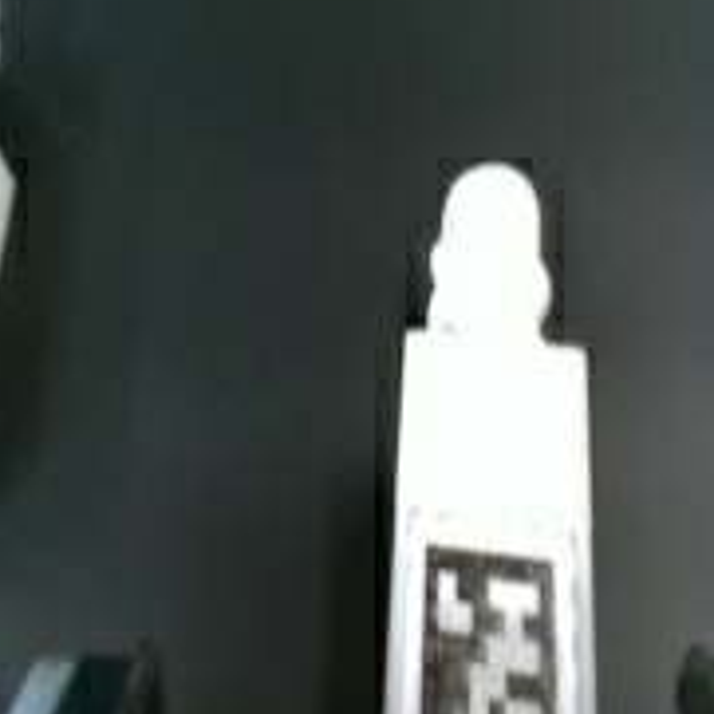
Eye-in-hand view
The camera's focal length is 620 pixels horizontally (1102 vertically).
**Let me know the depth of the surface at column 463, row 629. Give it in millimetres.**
90 mm

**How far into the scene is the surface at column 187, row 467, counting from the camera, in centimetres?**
13.6 cm

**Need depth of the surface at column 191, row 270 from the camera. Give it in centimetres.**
15.0 cm

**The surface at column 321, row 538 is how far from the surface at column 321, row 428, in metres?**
0.014 m

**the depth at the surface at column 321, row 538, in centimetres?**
12.8 cm

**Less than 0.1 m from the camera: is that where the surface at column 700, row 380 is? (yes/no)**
No

